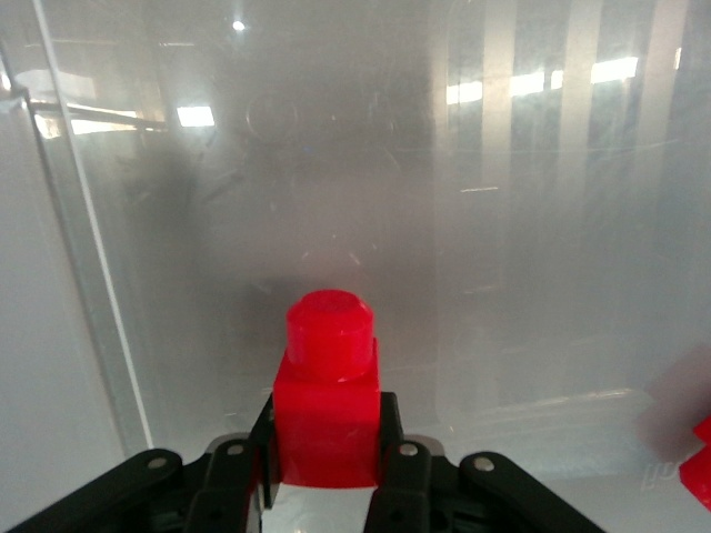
Looking at pixel <580, 366> and the red block @ <326, 405>, what sits nearer the lens is the red block @ <326, 405>.
Of pixel <21, 257> and pixel <206, 494>, the one farther from the camera is pixel <21, 257>.
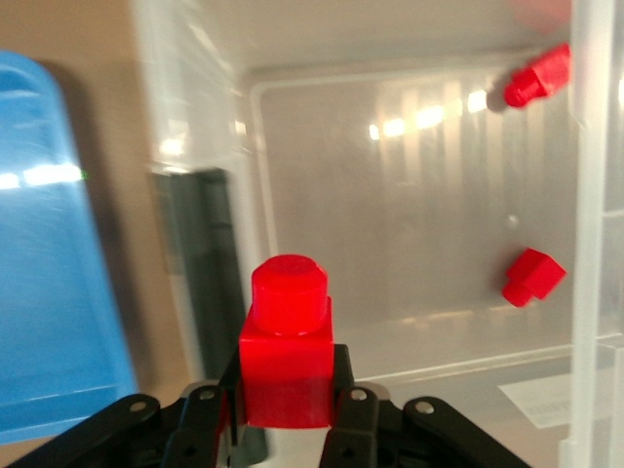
Looking at the red block @ <286, 356> and pixel <82, 56>, what sits nearer the lens is the red block @ <286, 356>.
Of pixel <300, 121> and pixel <250, 323>, the one farther from the camera is pixel <300, 121>.
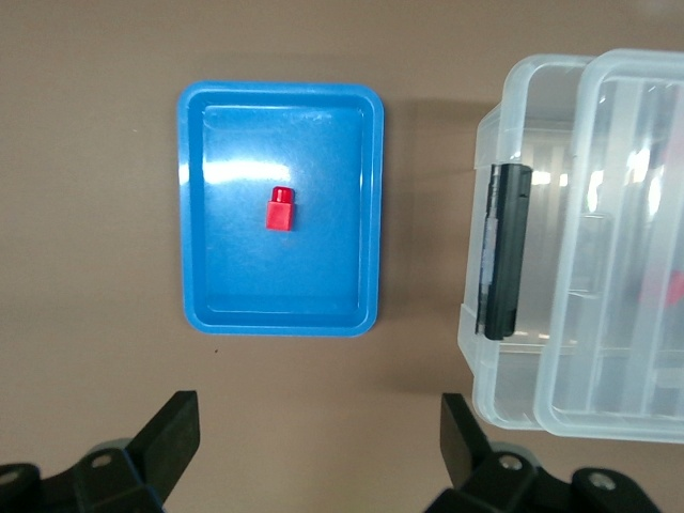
Of pixel <74, 423> and pixel <79, 25>, the one farther from the camera is pixel <74, 423>.
